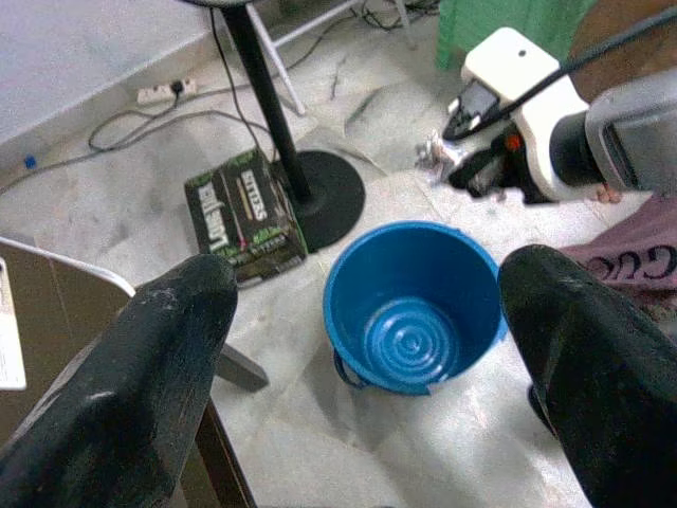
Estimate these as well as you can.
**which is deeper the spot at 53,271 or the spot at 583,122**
the spot at 53,271

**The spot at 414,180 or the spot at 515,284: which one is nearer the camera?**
the spot at 515,284

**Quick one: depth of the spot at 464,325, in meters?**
about 0.785 m

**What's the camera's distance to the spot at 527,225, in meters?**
about 0.926 m

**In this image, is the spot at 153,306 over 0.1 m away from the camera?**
no

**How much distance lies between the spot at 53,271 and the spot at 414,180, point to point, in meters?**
about 0.815 m

